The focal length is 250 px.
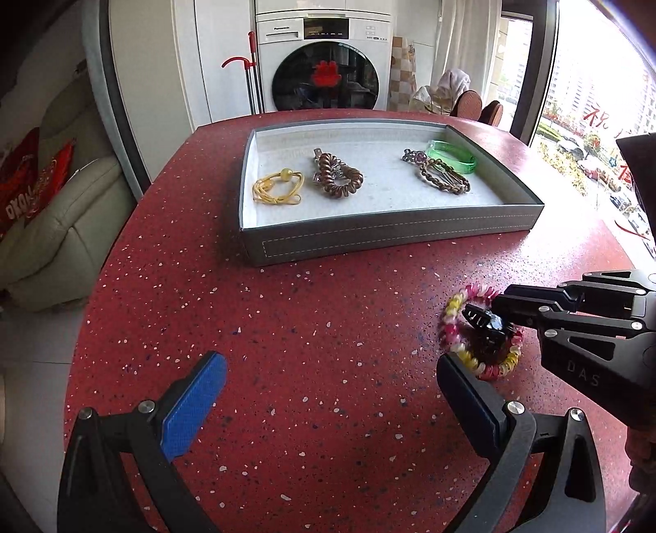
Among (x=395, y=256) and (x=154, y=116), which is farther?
(x=154, y=116)

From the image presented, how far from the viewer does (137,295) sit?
0.544 ft

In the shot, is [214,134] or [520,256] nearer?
[520,256]

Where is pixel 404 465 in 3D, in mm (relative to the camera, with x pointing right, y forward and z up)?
(38, 101, -95)

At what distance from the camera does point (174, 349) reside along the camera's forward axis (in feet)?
0.458

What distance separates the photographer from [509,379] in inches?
4.89

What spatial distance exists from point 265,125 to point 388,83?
3.351 feet

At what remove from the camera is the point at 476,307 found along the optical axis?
143 mm

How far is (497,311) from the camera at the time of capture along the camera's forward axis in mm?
132

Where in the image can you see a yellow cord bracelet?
[276, 185]

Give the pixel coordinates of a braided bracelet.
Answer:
(444, 174)

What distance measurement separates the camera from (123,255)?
193mm

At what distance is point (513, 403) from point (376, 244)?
0.142 meters

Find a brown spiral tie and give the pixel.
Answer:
(338, 176)

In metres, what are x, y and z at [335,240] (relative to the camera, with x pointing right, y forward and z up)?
(0.003, 0.171, 0.028)

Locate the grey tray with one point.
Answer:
[389, 238]

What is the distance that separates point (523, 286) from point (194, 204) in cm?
30.4

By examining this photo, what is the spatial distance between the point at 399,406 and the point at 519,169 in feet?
1.399

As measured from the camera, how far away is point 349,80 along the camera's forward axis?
886 millimetres

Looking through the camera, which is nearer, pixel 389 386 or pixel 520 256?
pixel 389 386

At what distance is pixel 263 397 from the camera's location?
0.124 meters
